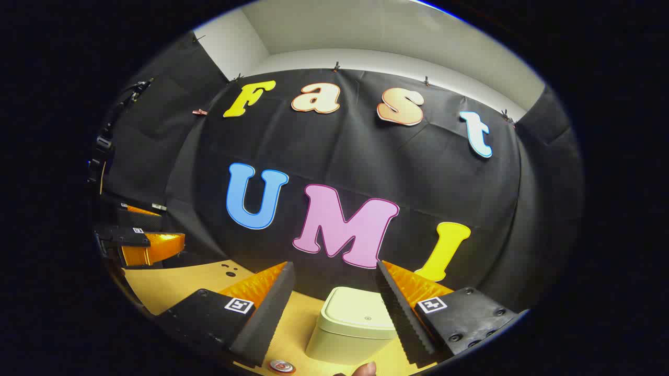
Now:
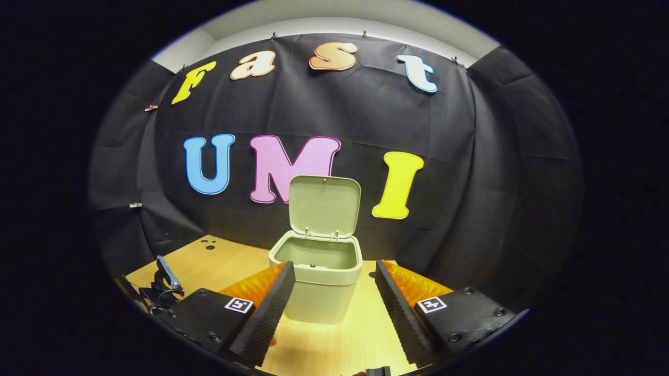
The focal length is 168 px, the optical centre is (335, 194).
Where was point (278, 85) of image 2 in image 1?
[342, 130]
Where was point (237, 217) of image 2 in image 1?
[270, 256]
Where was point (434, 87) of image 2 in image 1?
[489, 152]
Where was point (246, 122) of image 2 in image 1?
[304, 164]
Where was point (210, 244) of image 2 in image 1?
[231, 270]
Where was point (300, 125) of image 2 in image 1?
[361, 181]
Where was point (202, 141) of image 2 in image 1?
[251, 170]
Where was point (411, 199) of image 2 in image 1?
[450, 264]
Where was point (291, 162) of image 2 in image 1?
[346, 219]
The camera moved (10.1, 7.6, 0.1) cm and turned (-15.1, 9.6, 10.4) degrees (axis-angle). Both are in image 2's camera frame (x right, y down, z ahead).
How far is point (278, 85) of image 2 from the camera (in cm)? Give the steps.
Same point in image 1: (342, 130)
Lens distortion: too large to triangulate
Estimated depth ~ 50.9 cm
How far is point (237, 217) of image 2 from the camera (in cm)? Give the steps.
Same point in image 1: (270, 256)
Lens distortion: too large to triangulate
Estimated depth ~ 68.2 cm
